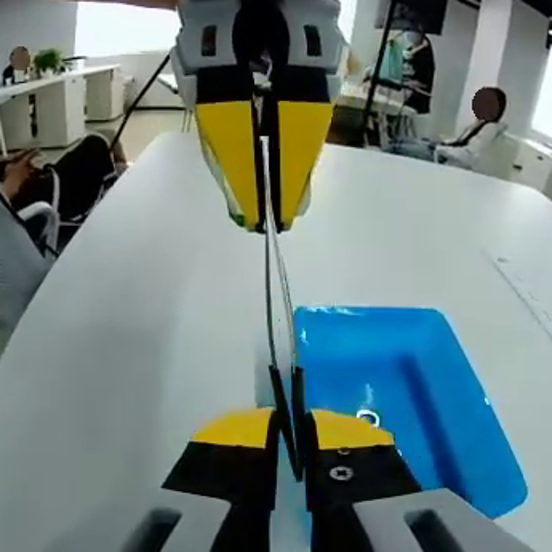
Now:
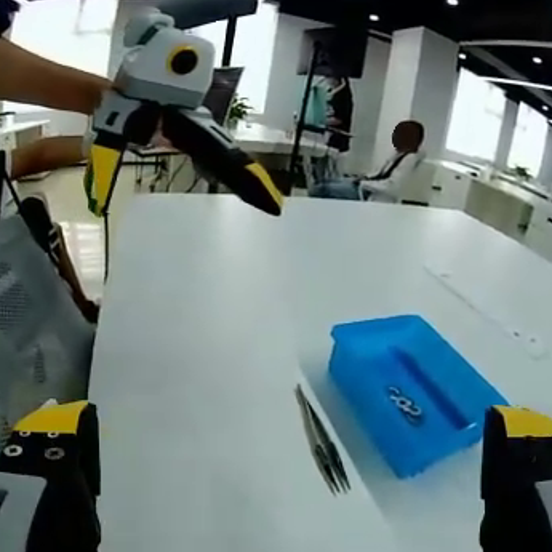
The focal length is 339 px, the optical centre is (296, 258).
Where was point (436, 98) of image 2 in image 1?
[523, 73]
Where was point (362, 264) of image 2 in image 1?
[400, 230]
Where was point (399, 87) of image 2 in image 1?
[485, 56]
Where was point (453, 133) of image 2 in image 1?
[539, 113]
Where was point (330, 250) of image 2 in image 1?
[365, 208]
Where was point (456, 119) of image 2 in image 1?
[543, 98]
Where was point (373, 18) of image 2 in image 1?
out of view
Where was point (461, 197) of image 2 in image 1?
[542, 179]
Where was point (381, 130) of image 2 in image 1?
[464, 98]
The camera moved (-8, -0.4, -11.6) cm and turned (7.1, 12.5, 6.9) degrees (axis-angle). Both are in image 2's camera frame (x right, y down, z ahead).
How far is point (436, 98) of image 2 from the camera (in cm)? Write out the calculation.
In image 1: (523, 73)
Lens distortion: too large to triangulate
Depth by eye ≈ 392.6 cm
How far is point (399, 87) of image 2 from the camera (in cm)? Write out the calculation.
In image 1: (485, 56)
Lens distortion: too large to triangulate
Depth by eye ≈ 400.0 cm
